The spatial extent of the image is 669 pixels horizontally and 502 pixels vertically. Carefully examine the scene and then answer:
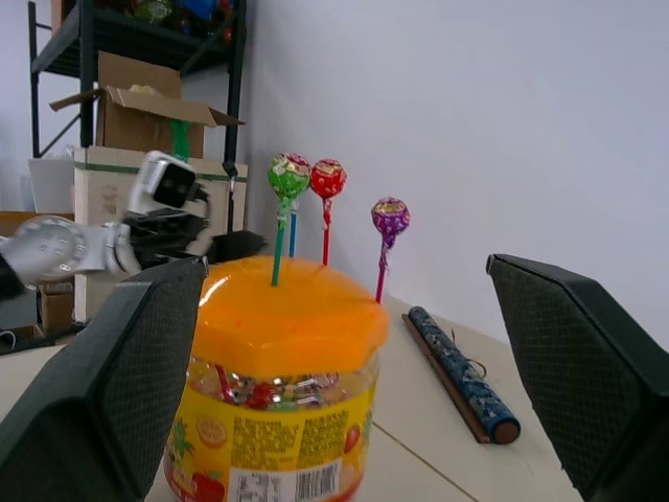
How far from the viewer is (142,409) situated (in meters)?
0.07

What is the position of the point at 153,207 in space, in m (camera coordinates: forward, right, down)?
(0.380, -0.161, -0.036)

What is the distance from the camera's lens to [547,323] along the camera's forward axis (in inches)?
3.03

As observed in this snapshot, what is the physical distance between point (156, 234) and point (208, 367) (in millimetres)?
181

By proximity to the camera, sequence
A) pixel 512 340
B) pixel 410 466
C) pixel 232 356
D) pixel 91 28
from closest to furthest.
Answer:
pixel 512 340
pixel 232 356
pixel 410 466
pixel 91 28

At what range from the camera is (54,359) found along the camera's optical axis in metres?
0.06

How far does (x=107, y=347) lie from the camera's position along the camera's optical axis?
6.1 centimetres

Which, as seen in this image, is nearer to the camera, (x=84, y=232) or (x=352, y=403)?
(x=352, y=403)

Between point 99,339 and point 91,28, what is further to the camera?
point 91,28

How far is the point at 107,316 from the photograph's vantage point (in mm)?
69

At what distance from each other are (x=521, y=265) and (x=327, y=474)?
0.21m

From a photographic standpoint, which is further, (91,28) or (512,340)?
(91,28)

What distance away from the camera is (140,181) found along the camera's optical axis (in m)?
0.38

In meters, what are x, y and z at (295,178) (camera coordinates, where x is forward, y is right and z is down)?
(0.239, -0.018, -0.040)

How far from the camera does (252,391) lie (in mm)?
229

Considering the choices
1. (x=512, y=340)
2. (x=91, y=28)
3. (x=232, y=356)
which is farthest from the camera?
(x=91, y=28)

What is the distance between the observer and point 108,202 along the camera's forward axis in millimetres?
986

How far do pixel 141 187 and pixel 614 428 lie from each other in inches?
15.36

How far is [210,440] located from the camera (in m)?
0.24

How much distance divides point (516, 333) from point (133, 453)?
7.8cm

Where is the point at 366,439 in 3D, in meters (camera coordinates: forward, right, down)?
(0.271, 0.027, 0.128)

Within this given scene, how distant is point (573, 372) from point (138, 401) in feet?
0.24

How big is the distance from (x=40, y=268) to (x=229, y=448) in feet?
0.91
